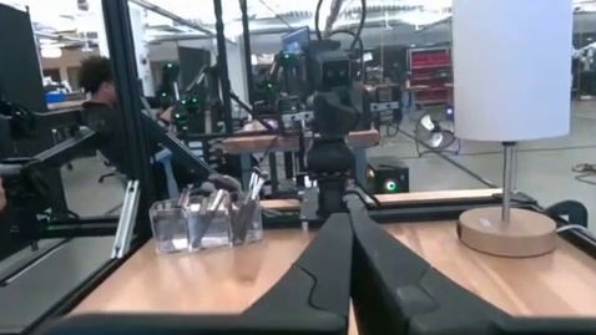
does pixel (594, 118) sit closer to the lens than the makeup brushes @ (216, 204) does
No.
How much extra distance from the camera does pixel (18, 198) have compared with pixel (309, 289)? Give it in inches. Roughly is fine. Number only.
28
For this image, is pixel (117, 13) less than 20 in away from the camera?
No.
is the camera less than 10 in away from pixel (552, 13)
No.
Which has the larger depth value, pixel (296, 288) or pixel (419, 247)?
pixel (419, 247)
